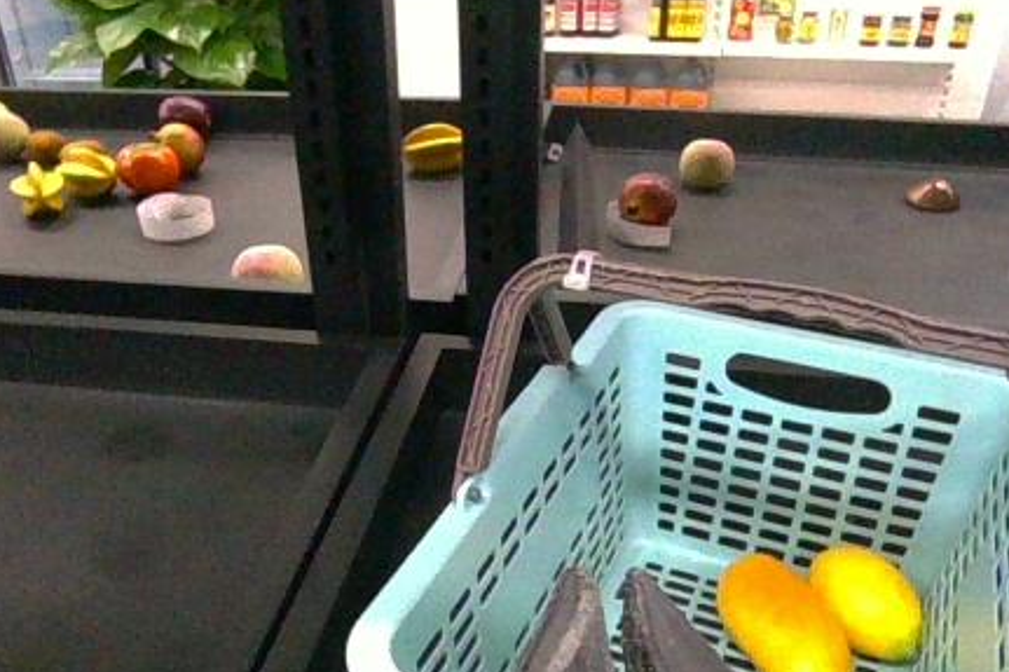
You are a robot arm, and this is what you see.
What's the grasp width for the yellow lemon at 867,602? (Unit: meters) I'd say 0.053 m.
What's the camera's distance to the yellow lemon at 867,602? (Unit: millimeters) The yellow lemon at 867,602 sits about 603 mm away.
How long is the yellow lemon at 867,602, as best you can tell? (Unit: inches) I make the yellow lemon at 867,602 about 3.3 in.
